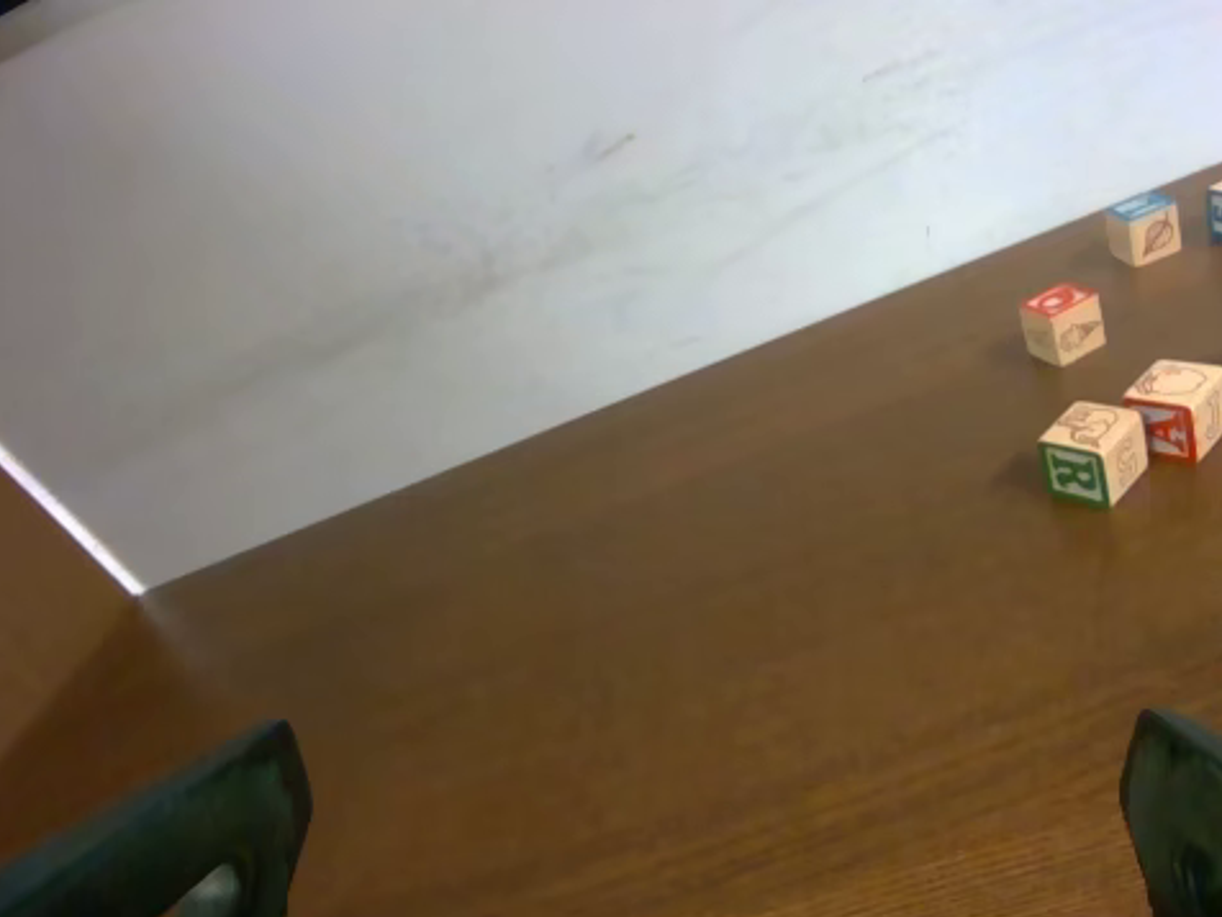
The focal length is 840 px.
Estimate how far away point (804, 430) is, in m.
0.496
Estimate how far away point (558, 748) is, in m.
0.357
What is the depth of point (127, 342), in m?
0.588
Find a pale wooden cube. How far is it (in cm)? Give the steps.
Location: (1177, 394)
Edge pixels: (1172, 458), (1183, 364)
Size in pixels = √((1183 - 1172)² + (458 - 364)²) = 95 px
Physical size ≈ 4.0 cm
Depth = focal length · physical size / size in pixels = 840 · 4.0 / 95 = 35.4 cm
